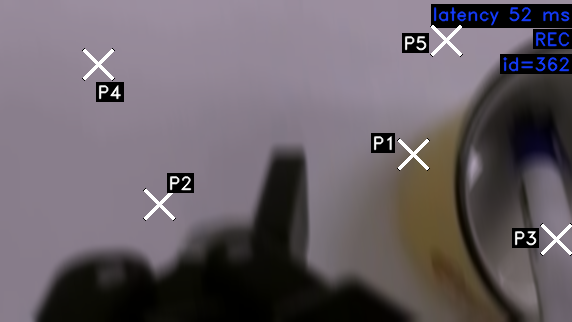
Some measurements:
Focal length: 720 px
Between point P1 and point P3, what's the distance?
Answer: 0.080 metres
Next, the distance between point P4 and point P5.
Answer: 0.135 metres
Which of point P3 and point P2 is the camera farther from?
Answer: Point P2
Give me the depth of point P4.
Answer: 0.273 metres
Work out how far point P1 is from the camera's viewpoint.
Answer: 0.271 metres
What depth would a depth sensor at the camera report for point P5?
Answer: 0.287 metres
